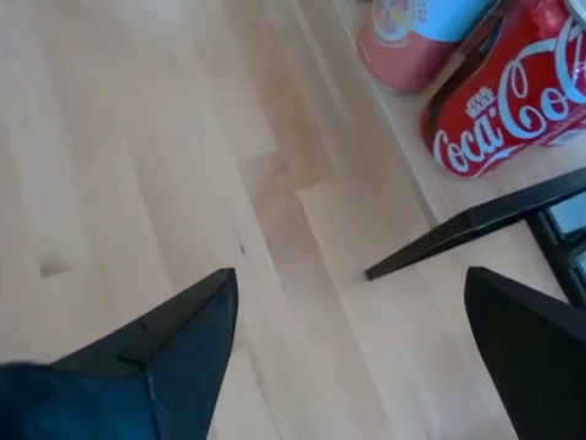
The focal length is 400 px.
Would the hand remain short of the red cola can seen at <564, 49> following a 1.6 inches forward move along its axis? yes
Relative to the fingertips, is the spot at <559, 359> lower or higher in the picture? lower
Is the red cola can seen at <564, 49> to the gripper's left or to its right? right
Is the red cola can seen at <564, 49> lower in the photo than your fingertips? no
